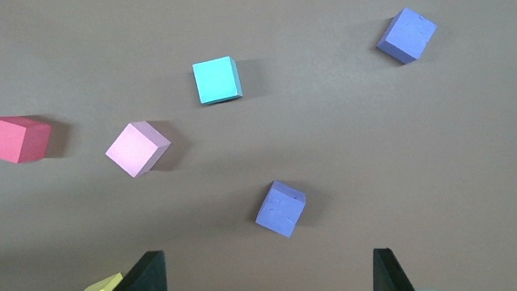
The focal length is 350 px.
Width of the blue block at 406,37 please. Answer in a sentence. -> It's about 63 mm across.
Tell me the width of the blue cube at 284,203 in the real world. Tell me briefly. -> 59 mm
